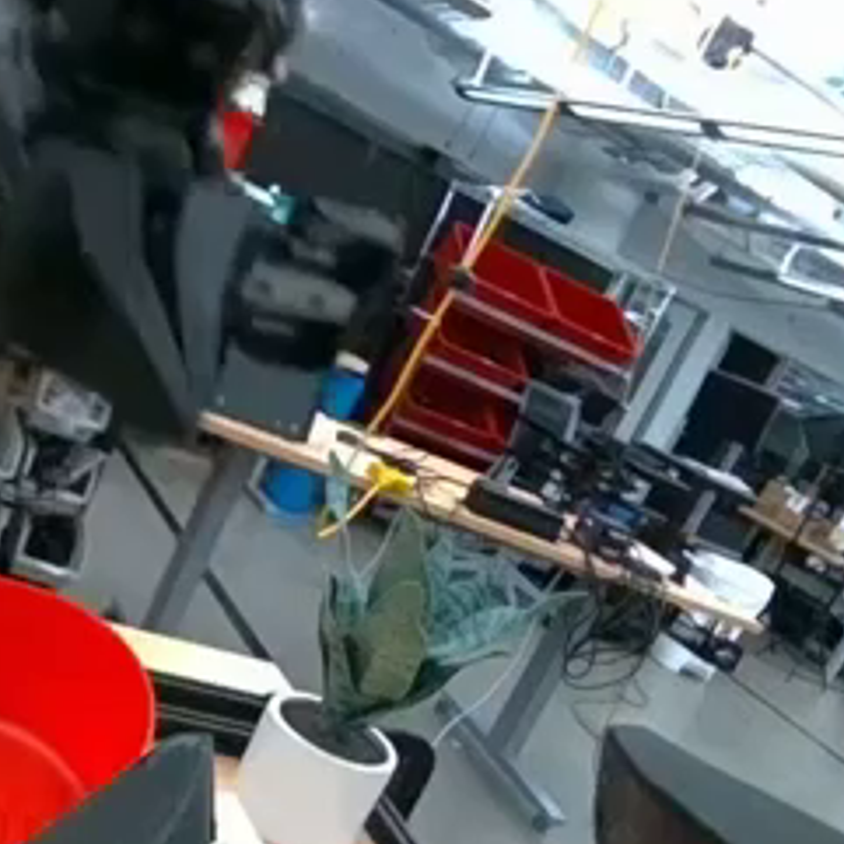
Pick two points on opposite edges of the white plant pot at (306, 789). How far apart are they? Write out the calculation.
True size ≈ 8.7 cm
Opposite edges: (250, 749), (368, 811)
Size in the image = √((368 - 250)² + (811 - 749)²) = 133 px
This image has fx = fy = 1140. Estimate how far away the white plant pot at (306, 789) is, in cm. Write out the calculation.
Depth = focal length × true size / size in the image = 1140 × 8.7 / 133 = 74.6 cm
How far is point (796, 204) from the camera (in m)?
5.36
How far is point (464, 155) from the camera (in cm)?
537.4
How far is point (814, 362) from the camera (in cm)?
551.1
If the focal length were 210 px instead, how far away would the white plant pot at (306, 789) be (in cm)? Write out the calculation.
Depth = focal length × true size / size in the image = 210 × 8.7 / 133 = 13.7 cm
